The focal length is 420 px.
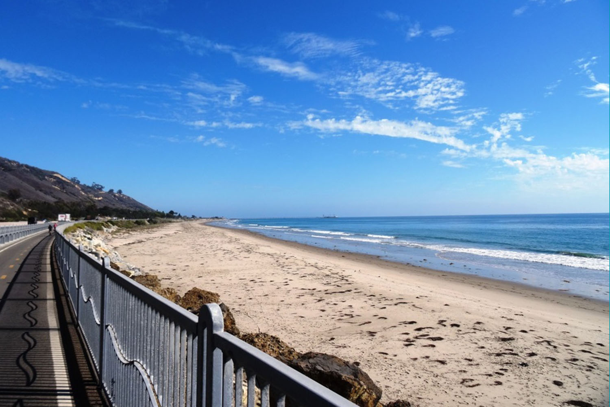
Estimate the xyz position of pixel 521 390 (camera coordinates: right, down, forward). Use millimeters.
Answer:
(3326, 2858, 6496)

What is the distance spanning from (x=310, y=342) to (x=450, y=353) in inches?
105

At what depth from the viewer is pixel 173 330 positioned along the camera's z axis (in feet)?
8.93

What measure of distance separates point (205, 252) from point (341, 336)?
20.1 metres

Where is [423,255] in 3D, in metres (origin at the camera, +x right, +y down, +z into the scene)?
(8.22, 3.61, 29.47)

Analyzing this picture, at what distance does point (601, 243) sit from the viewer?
41.2 meters

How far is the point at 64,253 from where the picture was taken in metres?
11.7

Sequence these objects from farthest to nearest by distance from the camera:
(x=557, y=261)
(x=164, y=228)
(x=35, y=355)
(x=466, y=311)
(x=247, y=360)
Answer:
1. (x=164, y=228)
2. (x=557, y=261)
3. (x=466, y=311)
4. (x=35, y=355)
5. (x=247, y=360)

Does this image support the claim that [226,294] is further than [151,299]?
Yes

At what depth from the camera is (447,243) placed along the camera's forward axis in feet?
135

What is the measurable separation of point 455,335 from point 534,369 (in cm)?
196

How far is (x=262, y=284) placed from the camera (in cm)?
1520

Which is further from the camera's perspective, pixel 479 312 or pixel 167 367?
pixel 479 312

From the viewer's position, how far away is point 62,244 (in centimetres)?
1303

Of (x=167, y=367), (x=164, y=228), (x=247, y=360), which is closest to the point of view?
(x=247, y=360)

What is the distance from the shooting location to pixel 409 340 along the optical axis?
28.5ft

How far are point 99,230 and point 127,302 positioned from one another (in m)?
52.0

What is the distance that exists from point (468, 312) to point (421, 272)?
9061 mm

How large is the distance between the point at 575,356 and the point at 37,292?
12.1 meters

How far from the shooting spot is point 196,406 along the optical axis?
231cm

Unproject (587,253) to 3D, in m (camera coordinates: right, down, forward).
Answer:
(21.09, 3.73, 31.69)

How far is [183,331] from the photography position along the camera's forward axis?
2.59 m

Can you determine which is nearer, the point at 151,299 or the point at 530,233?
the point at 151,299
